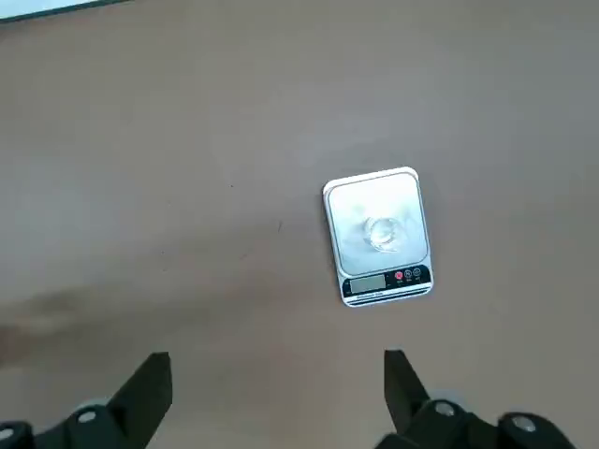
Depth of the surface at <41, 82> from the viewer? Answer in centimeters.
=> It's 55.4 cm away.
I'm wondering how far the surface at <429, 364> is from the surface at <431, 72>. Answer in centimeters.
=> They're about 47.2 cm apart.
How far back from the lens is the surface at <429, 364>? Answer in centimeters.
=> The depth is 60.5 cm.
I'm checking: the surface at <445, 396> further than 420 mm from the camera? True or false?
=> true
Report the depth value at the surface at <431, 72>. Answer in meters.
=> Depth: 0.553 m.
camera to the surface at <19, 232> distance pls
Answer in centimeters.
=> The surface at <19, 232> sits about 57.9 cm away.
